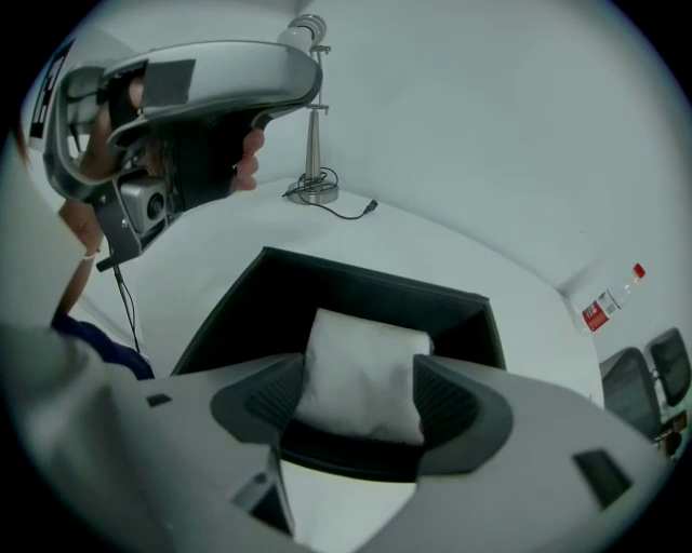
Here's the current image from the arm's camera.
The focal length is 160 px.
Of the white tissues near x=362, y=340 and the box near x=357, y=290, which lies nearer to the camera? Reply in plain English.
The white tissues, I think.
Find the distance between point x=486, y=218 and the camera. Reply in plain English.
Maybe 32.8 centimeters.
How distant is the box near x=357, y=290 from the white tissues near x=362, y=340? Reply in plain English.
approx 4.1 centimeters
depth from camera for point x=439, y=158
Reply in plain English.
Looks like 31.8 centimeters.
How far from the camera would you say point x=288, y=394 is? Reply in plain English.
It's roughly 7.2 centimeters from the lens.
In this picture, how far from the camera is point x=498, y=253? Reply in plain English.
Close to 34.6 centimeters.
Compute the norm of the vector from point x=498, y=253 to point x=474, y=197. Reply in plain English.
About 16.6 centimeters, straight-line.
